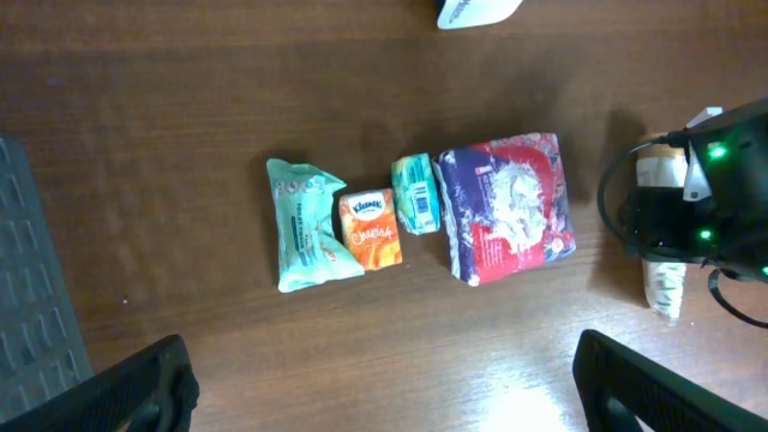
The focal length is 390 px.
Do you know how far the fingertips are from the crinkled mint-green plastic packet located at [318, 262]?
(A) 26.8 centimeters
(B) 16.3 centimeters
(A)
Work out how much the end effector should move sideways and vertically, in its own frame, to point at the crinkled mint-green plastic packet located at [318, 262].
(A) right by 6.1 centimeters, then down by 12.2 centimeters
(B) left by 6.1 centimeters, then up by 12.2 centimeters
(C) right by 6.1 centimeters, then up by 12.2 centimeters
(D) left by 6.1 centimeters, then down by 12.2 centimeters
(D)
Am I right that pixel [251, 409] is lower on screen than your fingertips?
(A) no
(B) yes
(B)
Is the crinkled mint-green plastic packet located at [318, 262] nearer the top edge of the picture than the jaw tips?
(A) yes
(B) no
(A)
